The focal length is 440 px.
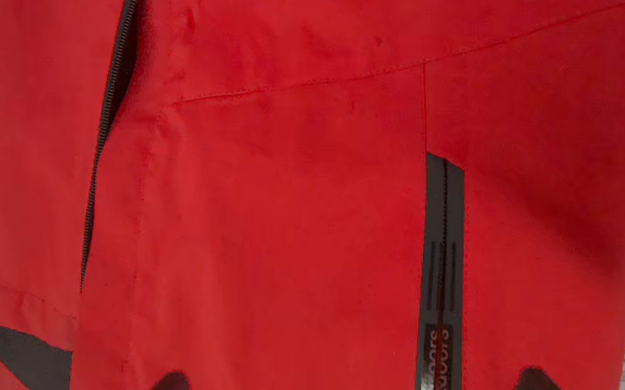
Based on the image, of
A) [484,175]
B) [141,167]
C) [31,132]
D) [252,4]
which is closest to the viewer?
[484,175]

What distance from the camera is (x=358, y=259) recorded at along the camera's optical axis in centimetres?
17.5

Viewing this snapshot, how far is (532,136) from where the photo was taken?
0.159 meters

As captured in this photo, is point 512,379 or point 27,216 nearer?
point 512,379

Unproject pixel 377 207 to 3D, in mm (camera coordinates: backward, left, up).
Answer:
(-173, -26, -4)

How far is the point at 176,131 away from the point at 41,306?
146mm

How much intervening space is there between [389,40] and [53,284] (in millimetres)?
227

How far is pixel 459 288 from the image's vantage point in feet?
0.552

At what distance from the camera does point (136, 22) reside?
0.222m

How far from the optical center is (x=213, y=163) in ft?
0.648

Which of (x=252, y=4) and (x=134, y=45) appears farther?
(x=134, y=45)

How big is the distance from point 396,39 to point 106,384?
0.681 ft

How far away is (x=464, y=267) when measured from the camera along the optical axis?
0.549 feet

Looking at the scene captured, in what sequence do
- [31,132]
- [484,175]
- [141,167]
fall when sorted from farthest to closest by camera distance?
[31,132] → [141,167] → [484,175]

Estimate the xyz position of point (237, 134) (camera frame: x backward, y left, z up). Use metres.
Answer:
(-0.194, 0.032, 0.025)

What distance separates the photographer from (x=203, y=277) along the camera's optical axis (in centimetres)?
20.2

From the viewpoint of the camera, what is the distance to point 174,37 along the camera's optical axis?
210mm

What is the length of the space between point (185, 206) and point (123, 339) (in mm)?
73

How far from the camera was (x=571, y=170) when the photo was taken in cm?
15.9

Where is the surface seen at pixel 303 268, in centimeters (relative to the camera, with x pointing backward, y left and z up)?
(-18.3, 0.3, -2.7)

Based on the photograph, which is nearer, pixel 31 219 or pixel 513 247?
pixel 513 247

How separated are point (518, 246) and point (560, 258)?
16 millimetres

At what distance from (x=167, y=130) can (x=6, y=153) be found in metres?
0.131
